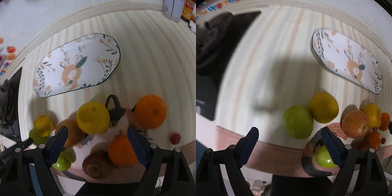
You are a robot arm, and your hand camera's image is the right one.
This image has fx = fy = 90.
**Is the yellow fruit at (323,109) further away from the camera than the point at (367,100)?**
nope

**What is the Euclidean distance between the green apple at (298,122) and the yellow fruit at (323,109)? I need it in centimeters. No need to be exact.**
about 5 cm

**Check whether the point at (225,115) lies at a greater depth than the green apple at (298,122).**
yep

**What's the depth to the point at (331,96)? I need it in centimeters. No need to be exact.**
about 16 cm

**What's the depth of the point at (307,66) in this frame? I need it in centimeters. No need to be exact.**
about 20 cm

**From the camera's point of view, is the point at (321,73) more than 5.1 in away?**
yep

